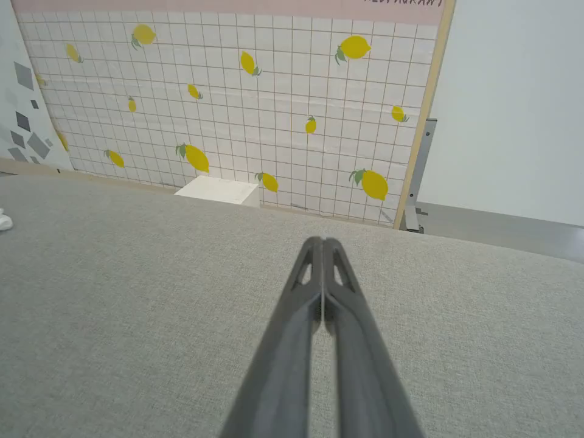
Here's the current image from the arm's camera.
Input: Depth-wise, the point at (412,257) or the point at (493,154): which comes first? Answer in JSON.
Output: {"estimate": "point at (412,257)"}
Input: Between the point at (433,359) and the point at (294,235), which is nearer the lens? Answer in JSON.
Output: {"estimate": "point at (433,359)"}
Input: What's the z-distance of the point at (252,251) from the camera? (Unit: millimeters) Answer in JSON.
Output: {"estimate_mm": 353}
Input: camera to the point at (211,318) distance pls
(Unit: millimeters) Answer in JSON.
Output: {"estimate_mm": 271}
